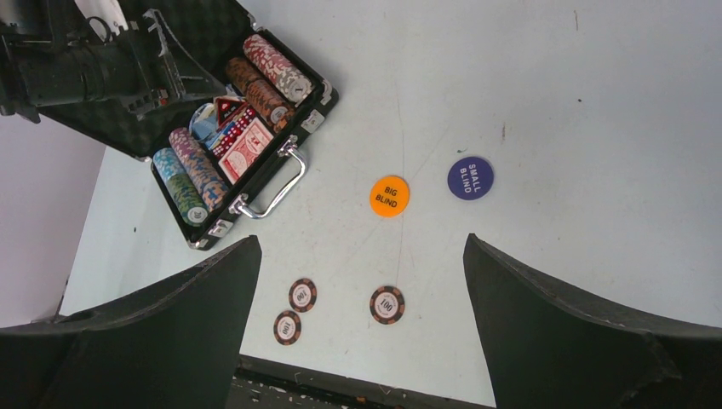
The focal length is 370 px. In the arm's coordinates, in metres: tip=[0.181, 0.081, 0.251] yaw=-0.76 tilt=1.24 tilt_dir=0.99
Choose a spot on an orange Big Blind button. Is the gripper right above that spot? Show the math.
Orange Big Blind button: at (389, 192)
Where the gripper would land: (478, 287)
Offset right in the image ≈ -0.091 m
Offset up in the image ≈ 0.112 m
Image right, in the arm's axes = (cos(yaw), sin(yaw)) = (cos(-0.76), sin(-0.76)) = (0.725, -0.689)
Image up, in the arm's axes = (-sin(yaw), cos(yaw)) = (0.689, 0.725)
Move = offset right · image right + offset up · image up = -0.091 · (0.725, -0.689) + 0.112 · (0.689, 0.725) = (0.011, 0.144) m
Target = tip + move = (0.181, 0.081) + (0.011, 0.144) = (0.192, 0.225) m
Distance to move = √(0.011² + 0.144²) = 0.144 m
Lined up (within 0.02 m)? 0.144 ≥ 0.02, so no
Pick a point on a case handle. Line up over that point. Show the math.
Case handle: at (289, 149)
Where the gripper would land: (478, 287)
Offset right in the image ≈ -0.220 m
Offset up in the image ≈ 0.183 m
Image right, in the arm's axes = (cos(yaw), sin(yaw)) = (cos(-0.76), sin(-0.76)) = (0.725, -0.689)
Image up, in the arm's axes = (-sin(yaw), cos(yaw)) = (0.689, 0.725)
Move = offset right · image right + offset up · image up = -0.220 · (0.725, -0.689) + 0.183 · (0.689, 0.725) = (-0.033, 0.284) m
Target = tip + move = (0.181, 0.081) + (-0.033, 0.284) = (0.148, 0.365) m
Distance to move = √((-0.033)² + 0.284²) = 0.286 m
Lined up before the move (within 0.02 m)? 0.286 ≥ 0.02, so no
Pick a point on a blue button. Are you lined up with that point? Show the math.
Blue button: at (470, 179)
Where the gripper would land: (478, 287)
Offset right in the image ≈ 0.002 m
Offset up in the image ≈ 0.112 m
Image right, in the arm's axes = (cos(yaw), sin(yaw)) = (cos(-0.76), sin(-0.76)) = (0.725, -0.689)
Image up, in the arm's axes = (-sin(yaw), cos(yaw)) = (0.689, 0.725)
Move = offset right · image right + offset up · image up = 0.002 · (0.725, -0.689) + 0.112 · (0.689, 0.725) = (0.079, 0.080) m
Target = tip + move = (0.181, 0.081) + (0.079, 0.080) = (0.260, 0.161) m
Distance to move = √(0.079² + 0.080²) = 0.112 m
Lined up (within 0.02 m)? 0.112 ≥ 0.02, so no
